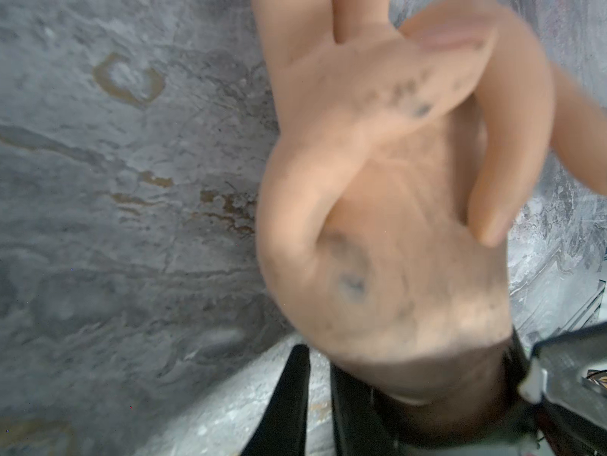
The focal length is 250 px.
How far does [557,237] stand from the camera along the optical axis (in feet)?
0.855

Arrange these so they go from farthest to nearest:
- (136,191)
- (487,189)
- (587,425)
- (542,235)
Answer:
(542,235)
(587,425)
(136,191)
(487,189)

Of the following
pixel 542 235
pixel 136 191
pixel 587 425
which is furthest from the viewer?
pixel 542 235

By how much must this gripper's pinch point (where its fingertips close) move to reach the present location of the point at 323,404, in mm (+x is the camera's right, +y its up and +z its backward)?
(3, -34, -29)

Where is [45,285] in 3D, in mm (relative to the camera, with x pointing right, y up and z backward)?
(-64, -13, -69)

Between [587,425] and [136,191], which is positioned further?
[587,425]

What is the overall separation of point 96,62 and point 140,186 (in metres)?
0.029

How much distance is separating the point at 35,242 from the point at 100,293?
1.8 cm

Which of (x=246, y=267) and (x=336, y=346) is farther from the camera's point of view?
(x=246, y=267)

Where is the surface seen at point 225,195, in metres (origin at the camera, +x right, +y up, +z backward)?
(-0.025, 0.010, -0.084)

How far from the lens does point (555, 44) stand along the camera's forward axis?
0.179 metres

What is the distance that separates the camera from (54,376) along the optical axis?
0.241ft

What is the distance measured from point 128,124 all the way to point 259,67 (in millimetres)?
41

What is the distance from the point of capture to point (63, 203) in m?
0.067

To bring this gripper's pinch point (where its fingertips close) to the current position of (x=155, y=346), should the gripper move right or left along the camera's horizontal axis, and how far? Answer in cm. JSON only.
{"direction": "left", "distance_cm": 5.2}

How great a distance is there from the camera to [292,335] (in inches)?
4.30

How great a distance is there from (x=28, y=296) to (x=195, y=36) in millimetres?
75

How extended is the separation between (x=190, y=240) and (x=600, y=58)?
0.407 m

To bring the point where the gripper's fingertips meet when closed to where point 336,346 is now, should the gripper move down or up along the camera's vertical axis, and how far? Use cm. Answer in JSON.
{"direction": "up", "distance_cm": 1.7}

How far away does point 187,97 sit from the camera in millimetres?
74

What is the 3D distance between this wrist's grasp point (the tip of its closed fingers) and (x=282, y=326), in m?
0.019

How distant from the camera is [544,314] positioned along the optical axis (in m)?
0.285

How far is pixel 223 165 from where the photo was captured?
82 millimetres

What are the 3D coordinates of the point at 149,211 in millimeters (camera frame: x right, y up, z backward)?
(-43, 4, -76)

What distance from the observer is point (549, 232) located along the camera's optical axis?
24.6cm

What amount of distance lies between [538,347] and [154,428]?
15.3cm

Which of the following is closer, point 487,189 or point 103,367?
point 487,189
